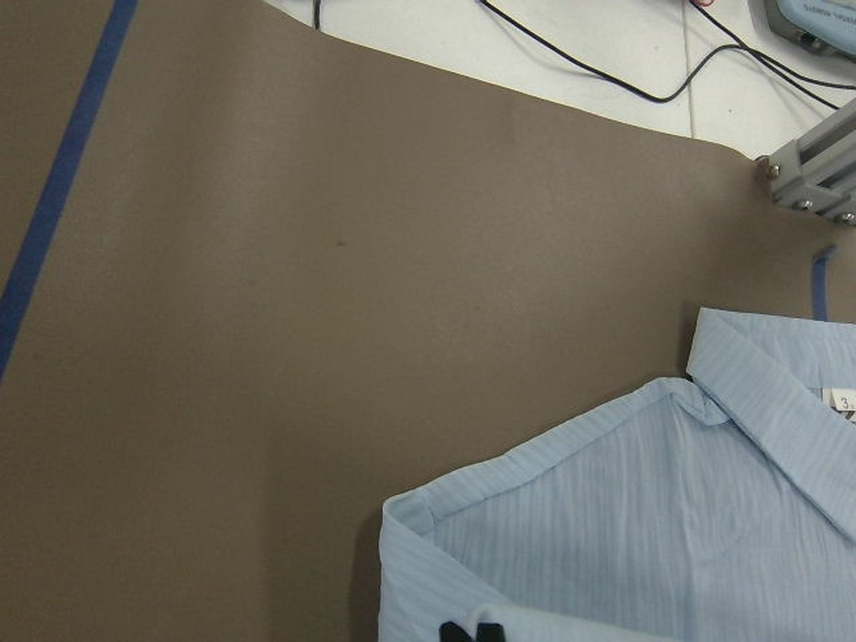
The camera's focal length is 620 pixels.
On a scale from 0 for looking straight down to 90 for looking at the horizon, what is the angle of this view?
26 deg
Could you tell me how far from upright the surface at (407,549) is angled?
59 deg
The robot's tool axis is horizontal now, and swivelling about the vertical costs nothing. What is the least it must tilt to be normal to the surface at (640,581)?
89 deg
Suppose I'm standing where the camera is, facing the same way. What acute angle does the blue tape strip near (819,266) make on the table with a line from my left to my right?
72 deg
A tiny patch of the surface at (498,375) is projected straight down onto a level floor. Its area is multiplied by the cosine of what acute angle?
0 deg
